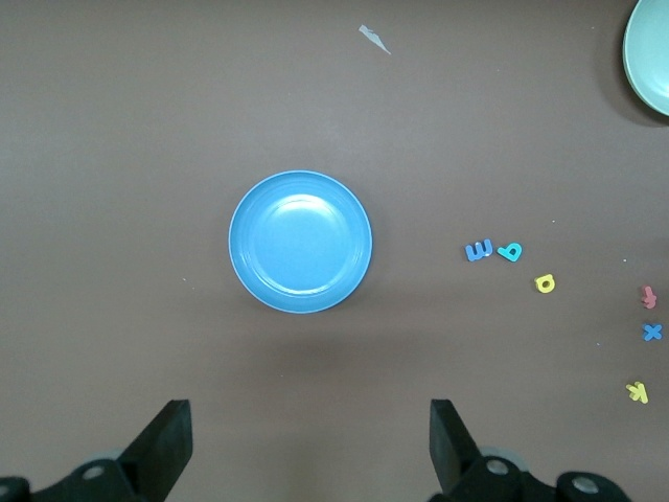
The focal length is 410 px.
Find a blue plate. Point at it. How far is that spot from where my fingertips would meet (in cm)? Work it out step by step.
Where the fingertips would meet: pixel (312, 408), depth ≈ 16.4 cm
Blue plate: pixel (300, 232), depth ≈ 57.1 cm
Forward = object depth - fingertip depth = 57.1 - 16.4 = 40.7 cm
Right of the fingertips ≈ -4.2 cm
Down from the fingertips ≈ -9.5 cm
Straight-line distance = √(forward² + right² + down²) = √(40.7² + (-4.2)² + (-9.5)²) = 42.0 cm
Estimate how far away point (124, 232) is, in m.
0.582
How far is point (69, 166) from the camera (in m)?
0.572
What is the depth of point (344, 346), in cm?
60.0
